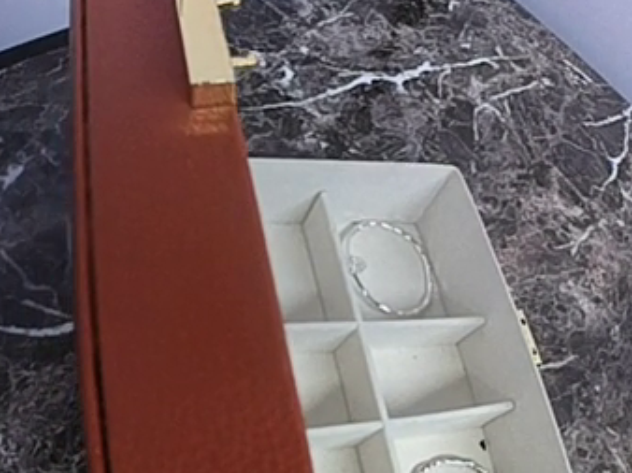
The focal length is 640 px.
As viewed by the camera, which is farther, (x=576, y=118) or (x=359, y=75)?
(x=576, y=118)

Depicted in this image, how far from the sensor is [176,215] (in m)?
0.096

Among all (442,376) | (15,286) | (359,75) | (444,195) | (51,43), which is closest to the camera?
(15,286)

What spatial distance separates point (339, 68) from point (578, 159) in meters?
0.232

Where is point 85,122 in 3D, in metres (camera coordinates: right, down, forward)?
(-0.039, -0.020, 0.104)

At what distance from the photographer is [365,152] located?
0.453 metres

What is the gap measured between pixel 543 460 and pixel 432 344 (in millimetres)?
93

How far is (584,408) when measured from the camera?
1.290 ft

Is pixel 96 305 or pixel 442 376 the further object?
pixel 442 376

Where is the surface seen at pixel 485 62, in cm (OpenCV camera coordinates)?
(16.3, -16.2, 58.1)

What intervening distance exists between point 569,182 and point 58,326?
1.375ft

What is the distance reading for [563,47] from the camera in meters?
0.664

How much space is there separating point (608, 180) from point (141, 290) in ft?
1.789

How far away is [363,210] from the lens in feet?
1.287

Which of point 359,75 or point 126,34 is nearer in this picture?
point 126,34

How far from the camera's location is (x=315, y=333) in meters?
0.325

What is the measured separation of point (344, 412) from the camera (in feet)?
1.058

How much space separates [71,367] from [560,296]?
330 millimetres

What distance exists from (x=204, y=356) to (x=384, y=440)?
23.2 centimetres

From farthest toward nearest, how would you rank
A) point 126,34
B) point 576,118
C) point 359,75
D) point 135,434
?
1. point 576,118
2. point 359,75
3. point 126,34
4. point 135,434

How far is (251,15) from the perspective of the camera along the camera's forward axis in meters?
0.502

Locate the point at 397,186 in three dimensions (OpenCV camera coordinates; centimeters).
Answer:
(4.9, -3.0, 38.6)

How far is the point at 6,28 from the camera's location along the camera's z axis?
0.405m
